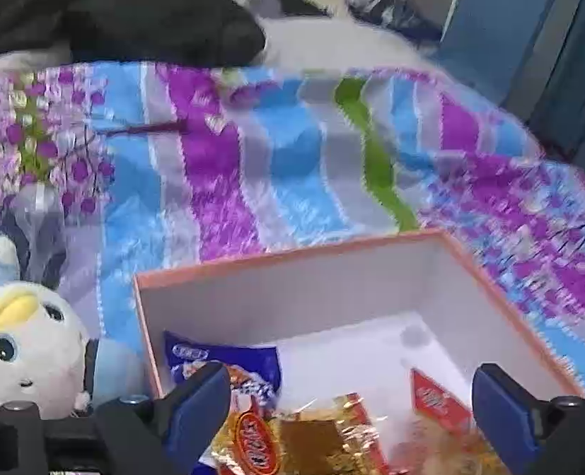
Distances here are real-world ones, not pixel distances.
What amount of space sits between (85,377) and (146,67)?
42.6cm

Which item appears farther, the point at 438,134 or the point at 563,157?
the point at 563,157

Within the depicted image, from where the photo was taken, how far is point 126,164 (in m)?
0.62

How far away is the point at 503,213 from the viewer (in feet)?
2.46

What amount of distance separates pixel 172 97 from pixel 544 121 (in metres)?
2.16

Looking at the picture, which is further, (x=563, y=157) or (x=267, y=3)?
(x=563, y=157)

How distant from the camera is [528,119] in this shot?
7.670 feet

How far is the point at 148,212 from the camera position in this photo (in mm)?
635

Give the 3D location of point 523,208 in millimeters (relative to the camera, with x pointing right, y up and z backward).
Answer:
(355, 47, -763)

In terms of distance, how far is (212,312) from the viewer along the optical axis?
1.543 ft

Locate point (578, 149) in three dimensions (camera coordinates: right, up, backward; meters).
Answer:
(1.302, 0.416, -2.159)

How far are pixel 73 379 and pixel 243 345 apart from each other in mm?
182

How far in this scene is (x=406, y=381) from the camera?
1.680ft

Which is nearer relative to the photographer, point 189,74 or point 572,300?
point 572,300

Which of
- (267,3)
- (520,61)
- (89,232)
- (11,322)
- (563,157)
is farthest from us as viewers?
(563,157)

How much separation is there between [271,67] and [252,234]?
38.2cm

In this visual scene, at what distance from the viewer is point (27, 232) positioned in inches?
19.89

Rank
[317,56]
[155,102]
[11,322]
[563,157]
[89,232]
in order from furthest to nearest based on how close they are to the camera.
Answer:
[563,157] → [317,56] → [155,102] → [89,232] → [11,322]

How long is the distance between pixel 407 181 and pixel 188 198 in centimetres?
32.4

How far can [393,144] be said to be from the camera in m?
0.77

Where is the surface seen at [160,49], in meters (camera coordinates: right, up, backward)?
(-0.207, 0.285, -0.758)

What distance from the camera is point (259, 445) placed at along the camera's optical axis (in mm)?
390

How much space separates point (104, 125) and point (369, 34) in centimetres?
71.7
